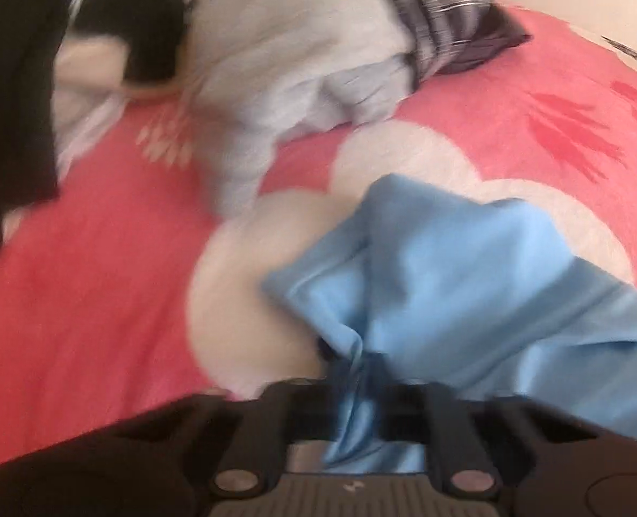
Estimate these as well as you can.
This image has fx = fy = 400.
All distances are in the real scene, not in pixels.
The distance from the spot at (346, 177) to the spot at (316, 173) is 2 cm.
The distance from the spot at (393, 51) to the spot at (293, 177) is 10 cm.
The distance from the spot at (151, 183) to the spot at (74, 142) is 10 cm.
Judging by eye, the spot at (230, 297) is 19 cm from the camera.
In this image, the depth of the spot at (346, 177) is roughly 24 cm.
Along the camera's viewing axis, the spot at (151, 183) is 27 cm out.
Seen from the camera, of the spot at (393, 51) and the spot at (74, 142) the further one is the spot at (74, 142).
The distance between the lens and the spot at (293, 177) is 25 cm.
